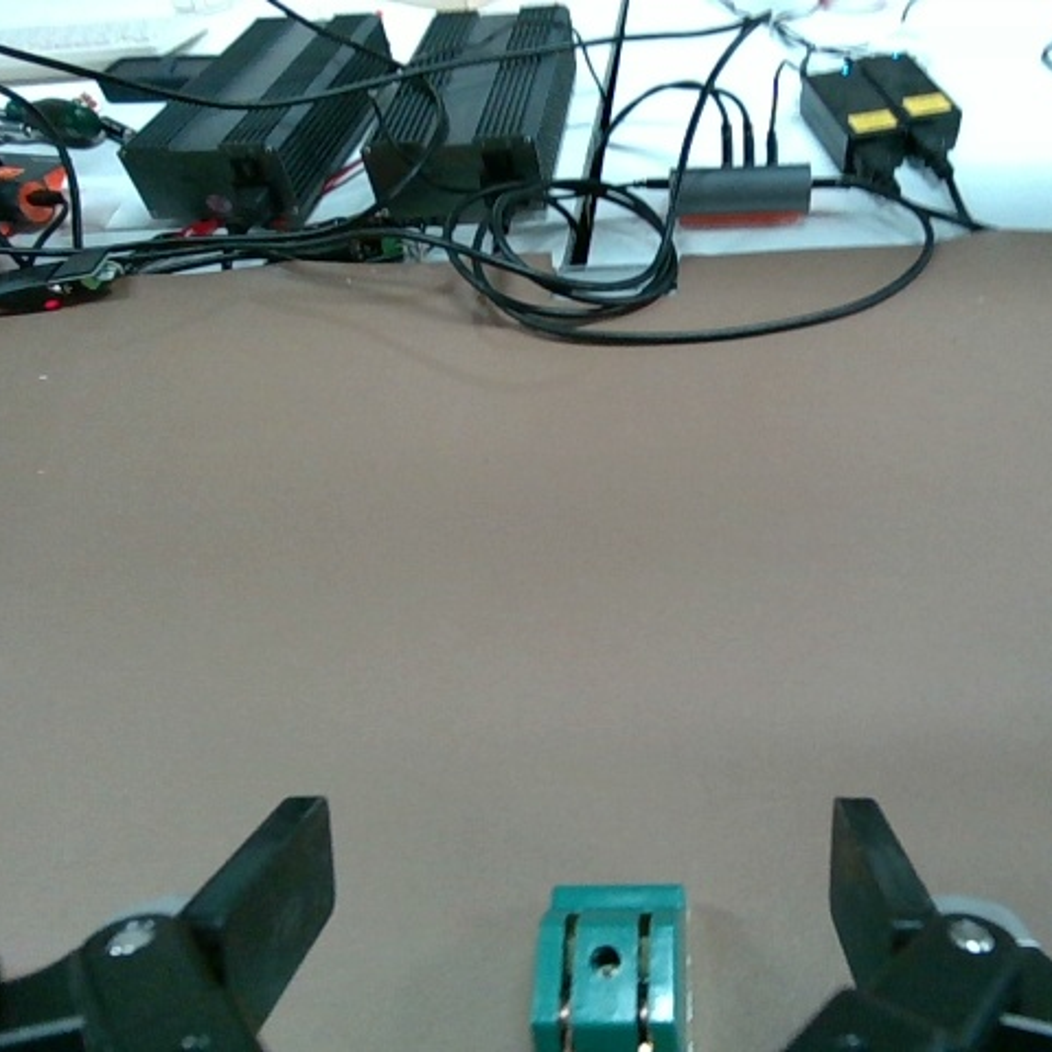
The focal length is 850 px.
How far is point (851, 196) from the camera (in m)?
0.578
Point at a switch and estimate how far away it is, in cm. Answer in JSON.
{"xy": [610, 982], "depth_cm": 23.4}
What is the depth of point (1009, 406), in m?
0.433
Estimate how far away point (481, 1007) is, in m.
0.275
